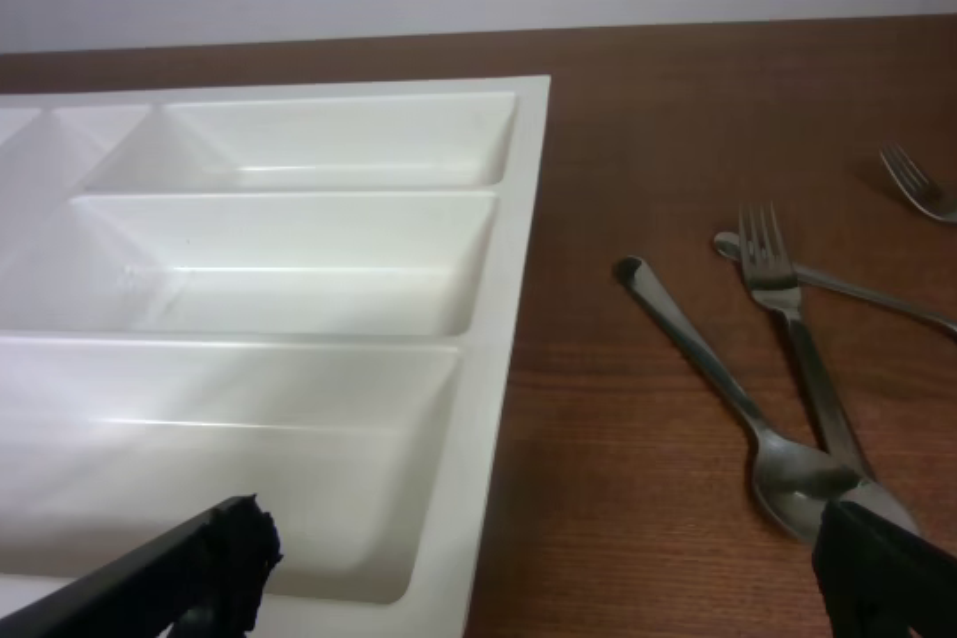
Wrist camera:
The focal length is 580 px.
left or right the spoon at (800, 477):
Right.
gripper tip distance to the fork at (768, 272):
251mm.
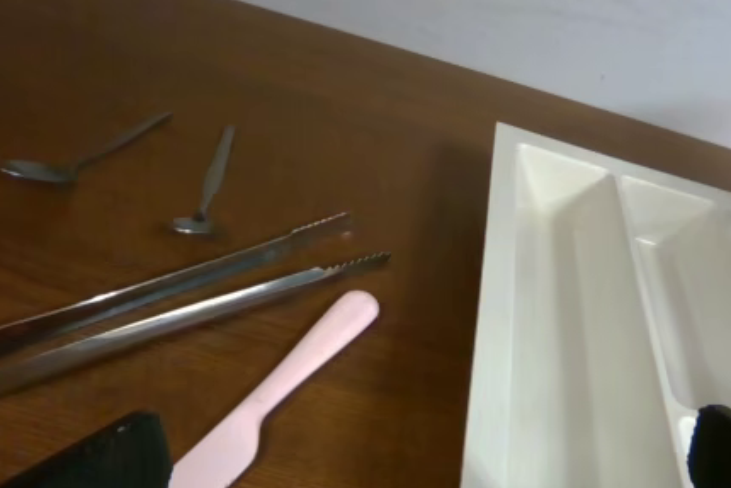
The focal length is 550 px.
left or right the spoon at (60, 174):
Left.
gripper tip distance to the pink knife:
165mm.
